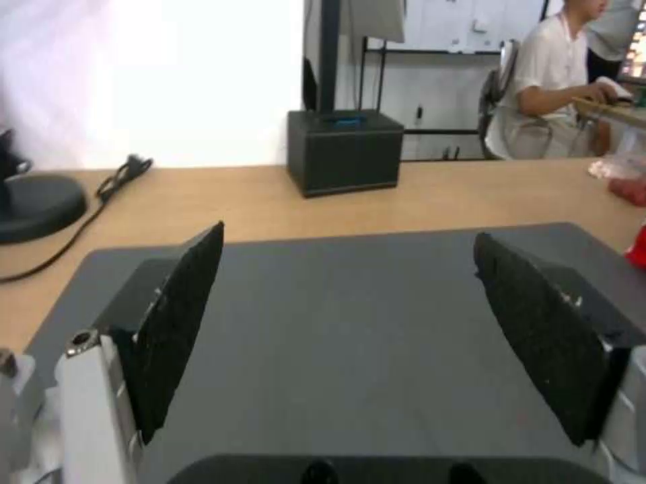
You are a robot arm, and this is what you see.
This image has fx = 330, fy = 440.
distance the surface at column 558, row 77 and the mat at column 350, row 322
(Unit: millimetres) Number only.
2330
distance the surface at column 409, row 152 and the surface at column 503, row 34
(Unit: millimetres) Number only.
1202
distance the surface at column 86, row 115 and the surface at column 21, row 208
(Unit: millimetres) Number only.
202
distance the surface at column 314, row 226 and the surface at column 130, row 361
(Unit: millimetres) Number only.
450
